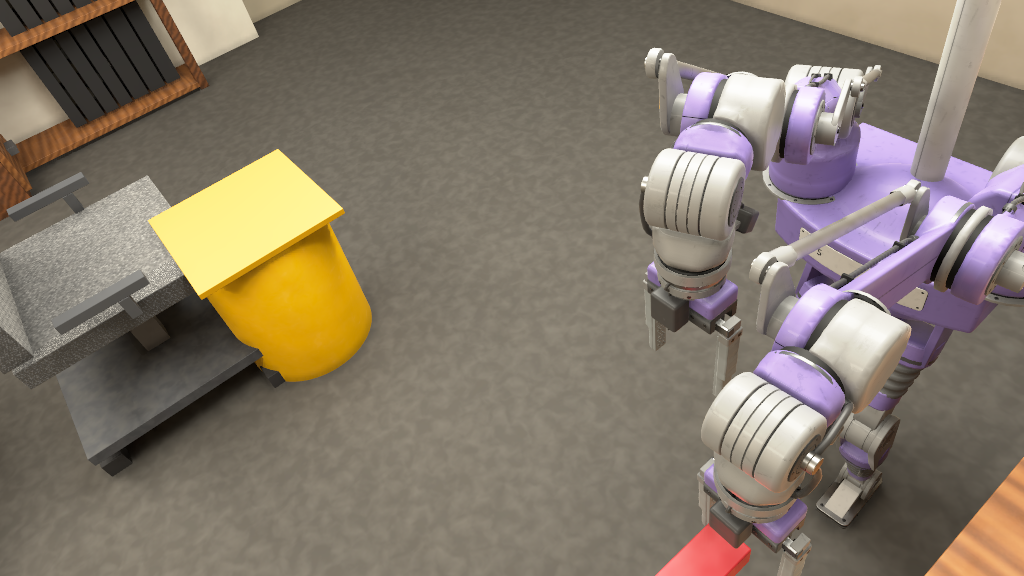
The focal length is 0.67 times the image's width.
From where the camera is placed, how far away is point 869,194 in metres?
1.20

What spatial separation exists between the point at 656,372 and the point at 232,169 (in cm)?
227.8

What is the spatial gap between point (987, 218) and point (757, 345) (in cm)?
144.2

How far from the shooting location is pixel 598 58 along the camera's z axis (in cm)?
341.0

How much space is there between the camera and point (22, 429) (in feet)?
7.89

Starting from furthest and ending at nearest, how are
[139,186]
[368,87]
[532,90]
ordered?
[368,87]
[532,90]
[139,186]

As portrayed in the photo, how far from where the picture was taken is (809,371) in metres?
0.52

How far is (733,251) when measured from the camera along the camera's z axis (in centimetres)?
240.3

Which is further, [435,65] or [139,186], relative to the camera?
[435,65]

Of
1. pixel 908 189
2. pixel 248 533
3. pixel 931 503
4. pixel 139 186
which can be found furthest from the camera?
pixel 139 186

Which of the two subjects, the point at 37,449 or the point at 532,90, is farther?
the point at 532,90

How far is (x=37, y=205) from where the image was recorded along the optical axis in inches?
85.55

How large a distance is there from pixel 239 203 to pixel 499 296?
0.90 meters

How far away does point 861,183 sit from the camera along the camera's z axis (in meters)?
1.22

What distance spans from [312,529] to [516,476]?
23.49 inches

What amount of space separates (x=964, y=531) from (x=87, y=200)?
144.03 inches

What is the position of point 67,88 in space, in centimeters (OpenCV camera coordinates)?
(-230.7, -103.5, 359.8)

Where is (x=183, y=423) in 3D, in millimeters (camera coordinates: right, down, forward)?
(-1091, 450, 2303)

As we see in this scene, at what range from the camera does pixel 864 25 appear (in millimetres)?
3078

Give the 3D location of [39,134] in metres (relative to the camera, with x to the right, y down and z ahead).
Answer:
(-2.565, -0.833, 3.765)

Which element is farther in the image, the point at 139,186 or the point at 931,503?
the point at 139,186

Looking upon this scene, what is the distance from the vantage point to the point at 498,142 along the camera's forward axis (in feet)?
10.09

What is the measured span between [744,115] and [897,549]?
1.51 m
